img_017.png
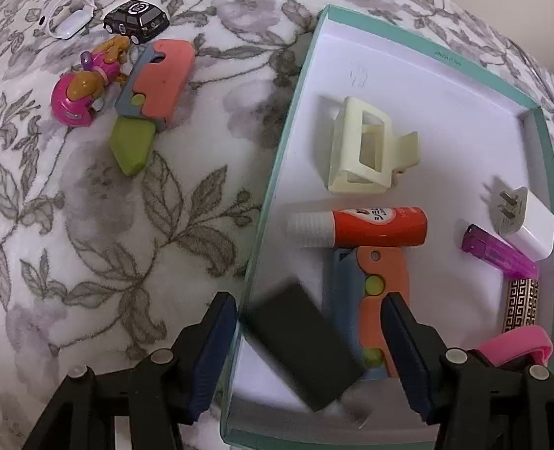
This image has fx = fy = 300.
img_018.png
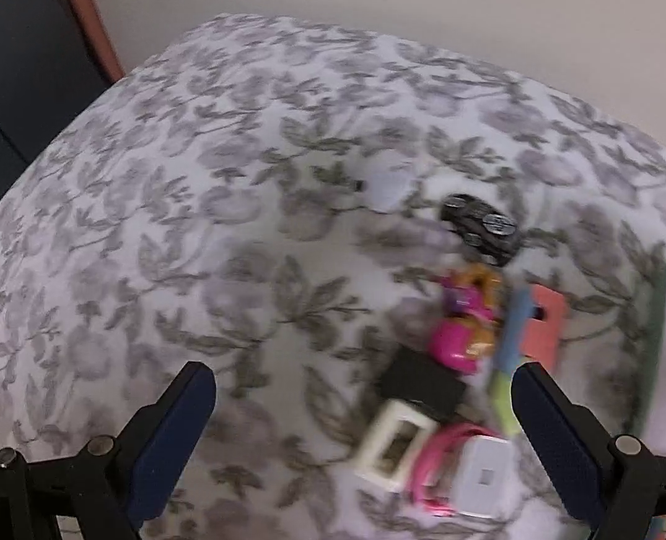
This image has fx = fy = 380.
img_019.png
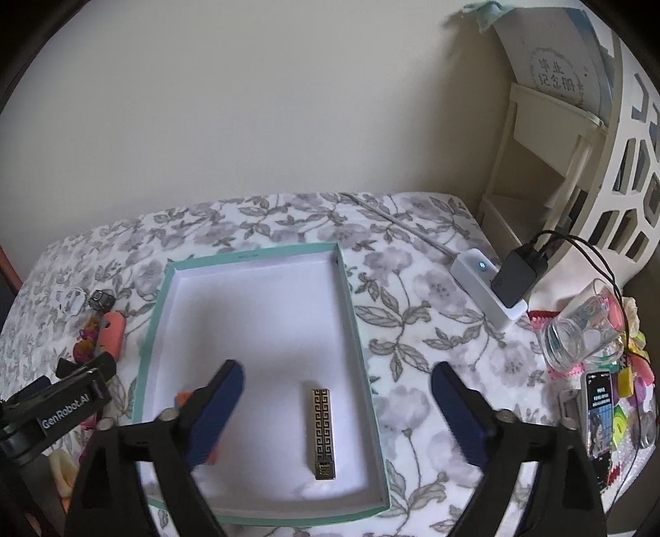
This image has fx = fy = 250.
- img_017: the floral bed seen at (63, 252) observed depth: 152 millimetres.
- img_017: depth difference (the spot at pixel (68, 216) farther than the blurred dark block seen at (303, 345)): 41 millimetres.
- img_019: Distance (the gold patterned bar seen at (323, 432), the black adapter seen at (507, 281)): 245 millimetres.
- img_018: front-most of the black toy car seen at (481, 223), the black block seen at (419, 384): The black block.
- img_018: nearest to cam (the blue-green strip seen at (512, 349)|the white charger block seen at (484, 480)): The white charger block.
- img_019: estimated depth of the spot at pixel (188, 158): 387 millimetres.
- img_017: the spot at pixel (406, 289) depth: 141 millimetres.
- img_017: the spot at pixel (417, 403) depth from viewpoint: 68 millimetres.
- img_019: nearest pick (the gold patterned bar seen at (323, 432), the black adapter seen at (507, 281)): The gold patterned bar.
